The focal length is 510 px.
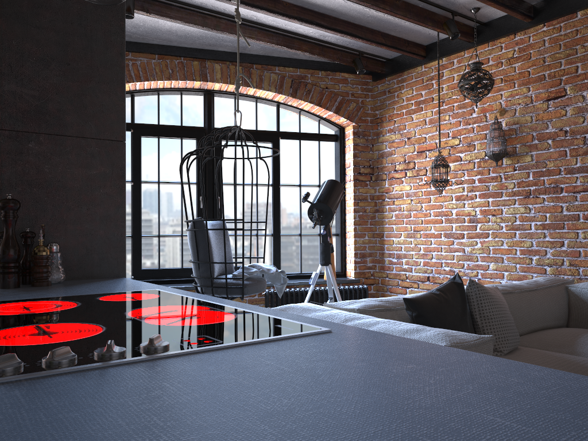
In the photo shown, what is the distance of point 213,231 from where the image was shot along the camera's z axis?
3.48m

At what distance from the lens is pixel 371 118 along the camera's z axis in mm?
5345

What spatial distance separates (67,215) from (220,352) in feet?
4.26

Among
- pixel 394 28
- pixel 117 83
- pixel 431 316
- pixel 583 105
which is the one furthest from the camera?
pixel 394 28

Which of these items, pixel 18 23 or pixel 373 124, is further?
pixel 373 124

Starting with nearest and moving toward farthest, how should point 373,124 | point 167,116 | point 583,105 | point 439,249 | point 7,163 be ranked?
1. point 7,163
2. point 583,105
3. point 439,249
4. point 373,124
5. point 167,116

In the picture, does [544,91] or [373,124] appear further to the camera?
[373,124]

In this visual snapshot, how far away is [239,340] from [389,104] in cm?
475

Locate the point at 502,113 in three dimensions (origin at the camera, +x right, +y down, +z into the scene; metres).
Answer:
(1.69, -0.90, 4.13)

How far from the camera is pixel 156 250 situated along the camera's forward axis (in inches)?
1623

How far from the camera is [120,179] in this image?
187cm

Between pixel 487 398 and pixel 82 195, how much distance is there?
1624 millimetres

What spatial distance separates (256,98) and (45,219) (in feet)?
12.2

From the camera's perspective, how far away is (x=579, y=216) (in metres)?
3.66

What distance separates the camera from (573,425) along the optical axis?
41cm

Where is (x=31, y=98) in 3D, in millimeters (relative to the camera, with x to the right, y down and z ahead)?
(-878, -419, 1702)

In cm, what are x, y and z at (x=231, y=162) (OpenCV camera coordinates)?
(-527, -516, 4265)

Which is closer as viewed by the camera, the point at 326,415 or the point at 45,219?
the point at 326,415

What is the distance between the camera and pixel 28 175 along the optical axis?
5.55ft

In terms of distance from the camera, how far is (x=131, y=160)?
4.85 metres

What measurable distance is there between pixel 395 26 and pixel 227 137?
78.6 inches

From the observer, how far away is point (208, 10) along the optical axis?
3.92 m

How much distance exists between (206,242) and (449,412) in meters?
2.91
